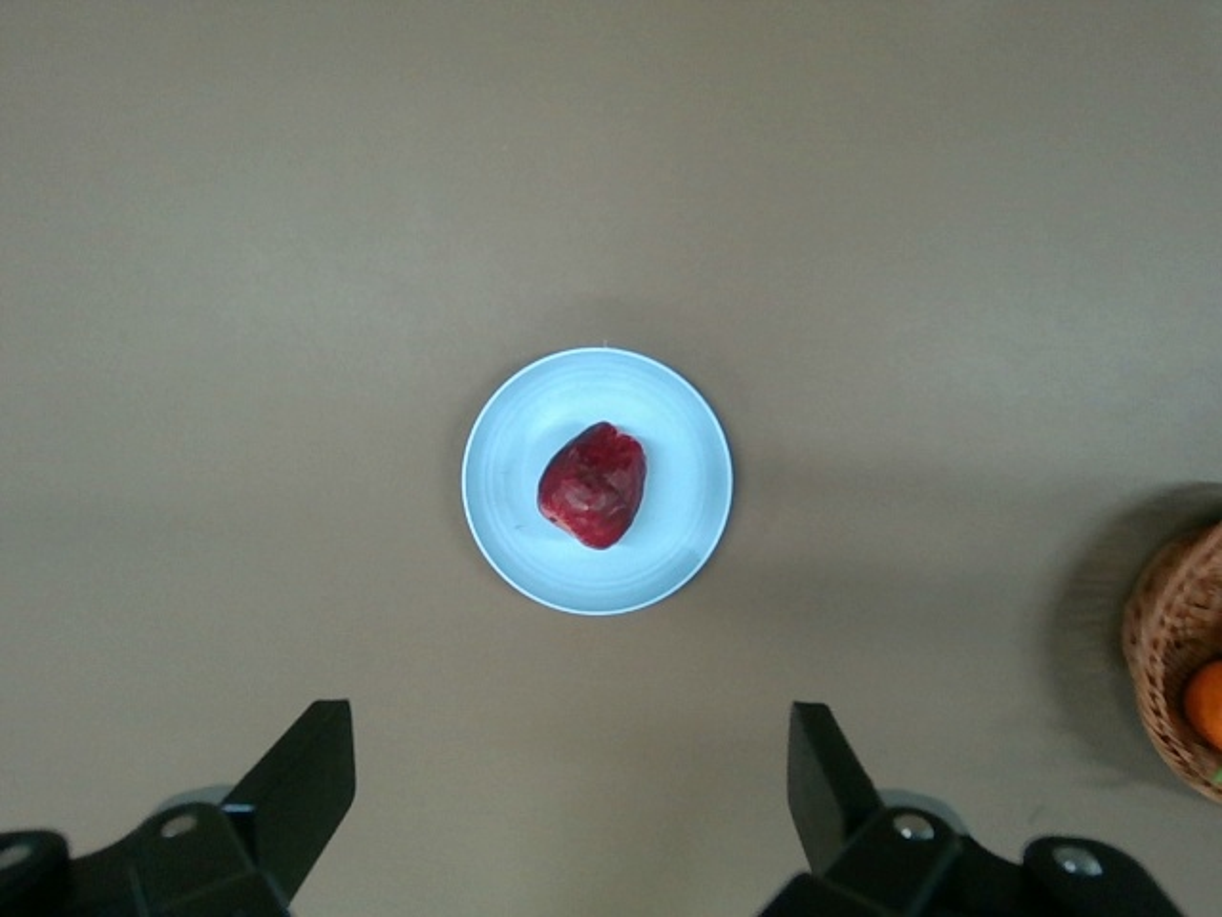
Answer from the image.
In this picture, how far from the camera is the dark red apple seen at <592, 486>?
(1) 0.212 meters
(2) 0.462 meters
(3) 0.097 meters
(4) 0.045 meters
2

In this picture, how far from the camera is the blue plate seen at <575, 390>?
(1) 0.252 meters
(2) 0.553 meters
2

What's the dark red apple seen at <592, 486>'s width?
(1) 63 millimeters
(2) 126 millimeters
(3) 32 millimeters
1

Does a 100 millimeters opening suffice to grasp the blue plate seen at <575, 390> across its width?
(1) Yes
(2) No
2

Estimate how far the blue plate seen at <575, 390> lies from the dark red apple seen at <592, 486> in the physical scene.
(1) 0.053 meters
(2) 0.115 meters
2

